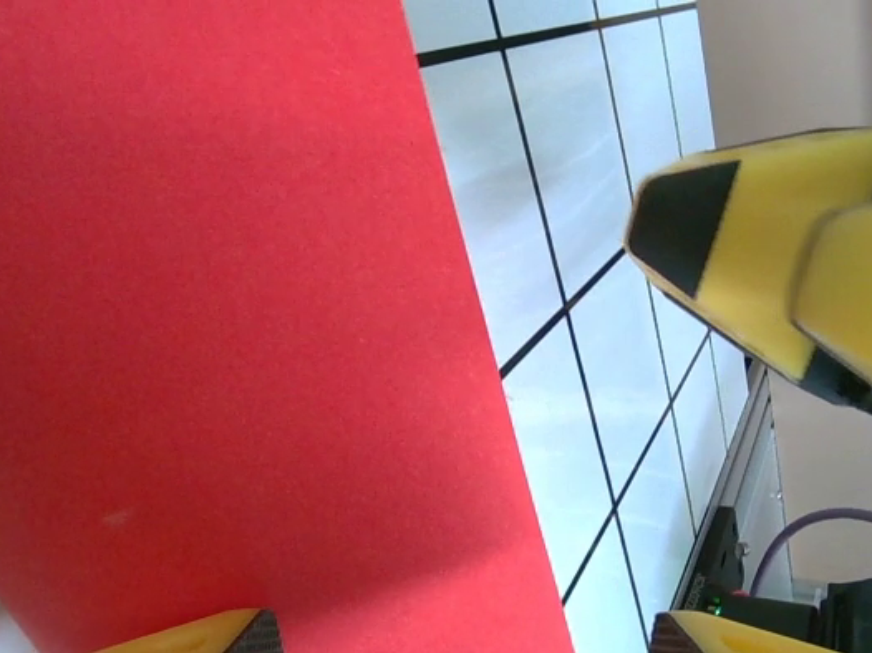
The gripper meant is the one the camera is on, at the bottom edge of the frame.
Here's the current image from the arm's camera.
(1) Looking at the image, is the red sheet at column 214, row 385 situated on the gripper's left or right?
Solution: left
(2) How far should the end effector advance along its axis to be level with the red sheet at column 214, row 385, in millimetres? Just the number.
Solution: 7
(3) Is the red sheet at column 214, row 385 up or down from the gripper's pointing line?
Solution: up
